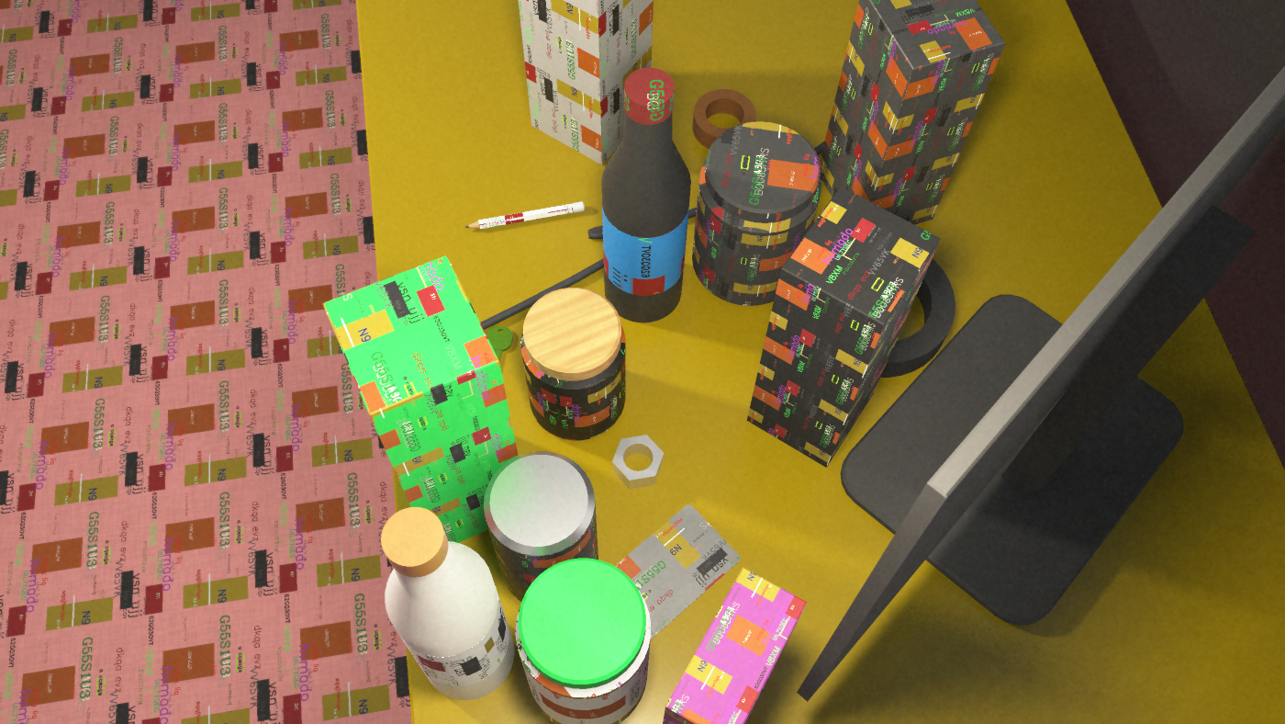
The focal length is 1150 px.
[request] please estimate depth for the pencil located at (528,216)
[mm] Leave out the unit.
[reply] 914
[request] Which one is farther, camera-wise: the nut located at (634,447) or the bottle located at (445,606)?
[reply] nut
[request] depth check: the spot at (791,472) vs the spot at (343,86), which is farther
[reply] spot at (343,86)
